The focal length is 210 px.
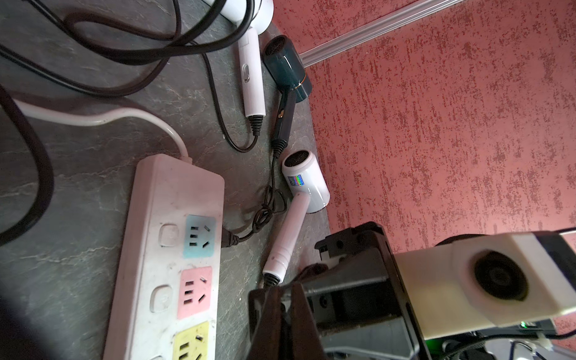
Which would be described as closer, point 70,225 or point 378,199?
point 70,225

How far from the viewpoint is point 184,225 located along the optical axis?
6.95 inches

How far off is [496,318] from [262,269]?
268 mm

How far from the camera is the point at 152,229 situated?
0.152m

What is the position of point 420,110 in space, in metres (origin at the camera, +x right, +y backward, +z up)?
(0.393, -0.625, 0.195)

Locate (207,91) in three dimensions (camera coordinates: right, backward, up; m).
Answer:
(-0.105, -0.268, 0.108)

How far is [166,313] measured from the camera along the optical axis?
153 millimetres

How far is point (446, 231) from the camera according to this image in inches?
24.66

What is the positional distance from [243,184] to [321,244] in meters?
0.158

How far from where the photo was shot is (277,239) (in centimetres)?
34.3

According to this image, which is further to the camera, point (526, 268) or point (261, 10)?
point (261, 10)

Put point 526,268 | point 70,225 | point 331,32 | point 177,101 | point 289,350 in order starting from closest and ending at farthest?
point 289,350 < point 526,268 < point 70,225 < point 177,101 < point 331,32

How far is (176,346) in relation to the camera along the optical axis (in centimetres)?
15.7

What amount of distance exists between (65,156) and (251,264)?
9.02 inches

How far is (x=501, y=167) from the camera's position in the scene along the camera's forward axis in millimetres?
563

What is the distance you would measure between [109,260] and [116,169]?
0.064 metres

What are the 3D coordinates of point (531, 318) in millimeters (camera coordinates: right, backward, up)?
(106, -93, -56)

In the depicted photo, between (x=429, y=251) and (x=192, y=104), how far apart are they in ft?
0.860

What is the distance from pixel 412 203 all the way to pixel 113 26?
74.5cm

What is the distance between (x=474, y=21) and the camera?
0.558m

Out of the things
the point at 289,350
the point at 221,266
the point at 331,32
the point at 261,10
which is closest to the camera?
the point at 289,350

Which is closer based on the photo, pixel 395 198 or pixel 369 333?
pixel 369 333

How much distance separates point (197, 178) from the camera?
7.70 inches
